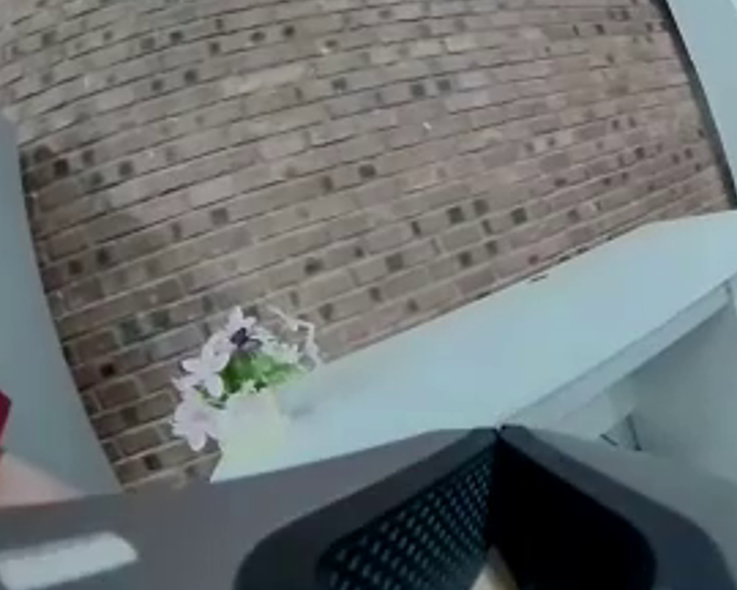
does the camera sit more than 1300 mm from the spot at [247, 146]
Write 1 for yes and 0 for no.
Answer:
0
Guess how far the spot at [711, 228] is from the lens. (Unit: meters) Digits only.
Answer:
0.721
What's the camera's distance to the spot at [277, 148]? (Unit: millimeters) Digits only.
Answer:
968
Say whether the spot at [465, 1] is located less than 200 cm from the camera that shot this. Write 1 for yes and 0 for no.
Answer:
1
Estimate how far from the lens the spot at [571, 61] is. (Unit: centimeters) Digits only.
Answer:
104.3
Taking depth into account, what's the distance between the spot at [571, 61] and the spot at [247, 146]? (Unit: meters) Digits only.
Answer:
0.989
